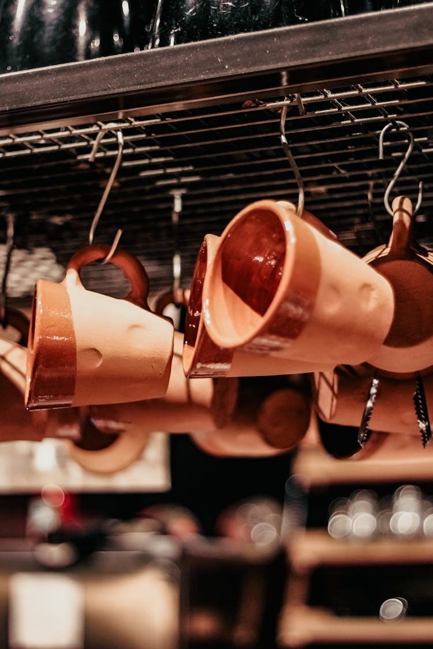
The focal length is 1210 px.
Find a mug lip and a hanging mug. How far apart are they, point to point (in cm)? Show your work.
Mug lip: at (284, 275), depth ≈ 57.1 cm
Hanging mug: at (293, 295), depth ≈ 57.2 cm
Gap across the image ≈ 1.0 cm
Depth gap = 57.2 - 57.1 = 0.1 cm
Distance = sqrt(gap across the image^2 + depth gap^2) = sqrt(1.0^2 + 0.1^2) = 1.0 cm
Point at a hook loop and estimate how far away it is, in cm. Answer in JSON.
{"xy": [108, 184], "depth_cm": 71.8}
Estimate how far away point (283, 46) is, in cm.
61.8
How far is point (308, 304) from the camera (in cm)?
58.0
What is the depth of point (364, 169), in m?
0.816
